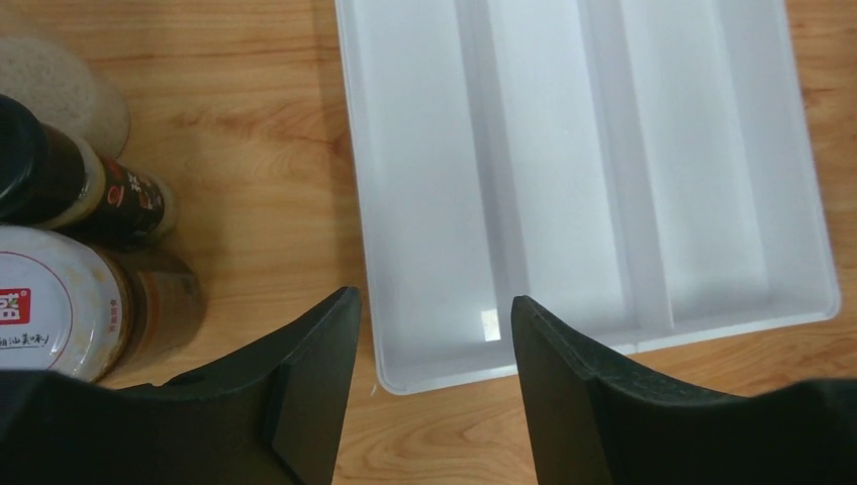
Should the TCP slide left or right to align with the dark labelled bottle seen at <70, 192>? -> Left.
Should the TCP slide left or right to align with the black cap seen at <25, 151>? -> Left.
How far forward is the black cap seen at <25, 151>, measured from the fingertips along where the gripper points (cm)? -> 2.3cm.
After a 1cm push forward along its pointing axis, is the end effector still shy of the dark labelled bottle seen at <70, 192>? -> Yes.
